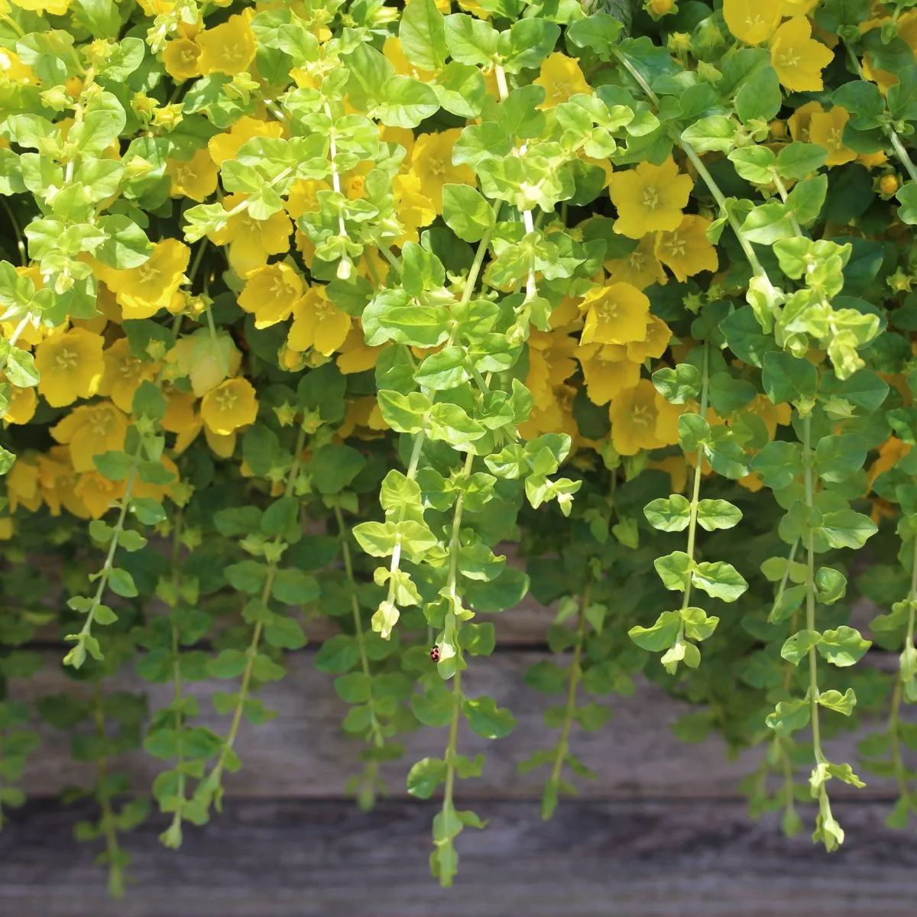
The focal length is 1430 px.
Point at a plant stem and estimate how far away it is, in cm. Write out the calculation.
Position in the image: (253, 643)
Opposite edges: (217, 808), (302, 429)
Apparent span = sqrt((302 - 217)**2 + (808 - 429)**2) = 388 px
Physical span ~ 14.6 cm
Distance from the camera = focal length * physical span / apparent span = 1430 * 14.6 / 388 = 53.8 cm
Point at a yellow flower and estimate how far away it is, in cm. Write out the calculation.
Position in the image: (150, 280)
Opposite edges: (121, 306), (187, 247)
Apparent span = sqrt((187 - 121)**2 + (306 - 247)**2) = 89 px
Physical span ~ 2.9 cm
Distance from the camera = focal length * physical span / apparent span = 1430 * 2.9 / 89 = 46.6 cm
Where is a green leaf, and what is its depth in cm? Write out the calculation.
Position in the image: (406, 102)
Opposite edges: (376, 107), (436, 98)
Apparent span = sqrt((436 - 376)**2 + (107 - 98)**2) = 61 px
Physical span ~ 1.9 cm
Distance from the camera = focal length * physical span / apparent span = 1430 * 1.9 / 61 = 44.5 cm
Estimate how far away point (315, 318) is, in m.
0.47
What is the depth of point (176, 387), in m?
0.50
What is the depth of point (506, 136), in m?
0.44
